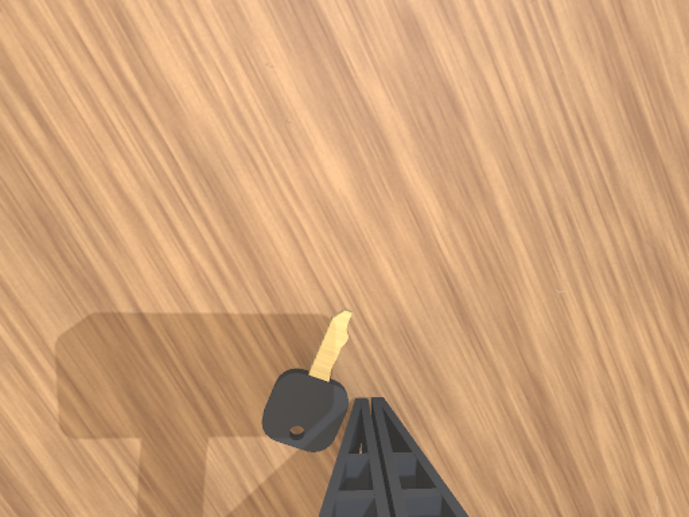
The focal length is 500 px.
How far apart sideways are the gripper tips and the key located at (310, 396), and in what direction (inches)?
0.6 inches left, approximately.

Alignment to point (627, 252), two components please: lateral and vertical. I need it in inches.
That's 2.6 inches right and 1.6 inches up.

aim check on point (615, 280), tolerance 2 inches
Reply YES or NO.
NO.

Distance the end effector must still advance to come level with point (660, 18) (inches)?
0.4 inches.

Along the viewing direction, how far away is the key located at (310, 396) (inches)?
Around 4.9 inches.

Left or right of the gripper: point (660, 18)?
Right, judging by the image.

Which one, up or down in the camera frame, makes the tool point straight at point (660, 18)?
Shift up.

